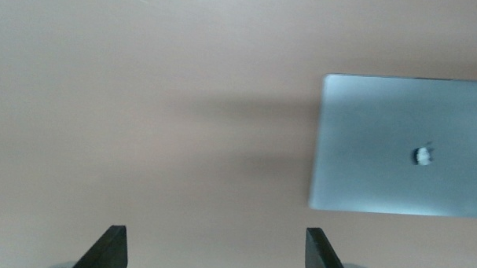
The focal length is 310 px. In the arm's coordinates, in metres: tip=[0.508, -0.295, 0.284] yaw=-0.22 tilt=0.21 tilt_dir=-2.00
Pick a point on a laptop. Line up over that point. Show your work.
Laptop: at (401, 145)
Spot straight below the gripper: (237, 103)
Offset right in the picture ~ 0.238 m
Offset up in the picture ~ -0.065 m
Picture right, in the arm's axes = (cos(yaw), sin(yaw)) = (cos(-0.22), sin(-0.22)) = (0.976, -0.218)
Picture up, in the arm's axes = (-sin(yaw), cos(yaw)) = (0.218, 0.976)
Move = offset right * picture right + offset up * picture up = 0.238 * (0.976, -0.218) + (-0.065) * (0.218, 0.976) = (0.218, -0.115) m
New position = tip + move = (0.508, -0.295) + (0.218, -0.115) = (0.726, -0.410) m
Length of the move = sqrt(0.218**2 + (-0.115)**2) = 0.246 m
Lined up before the move (within 0.02 m)? 0.246 >= 0.02, so no
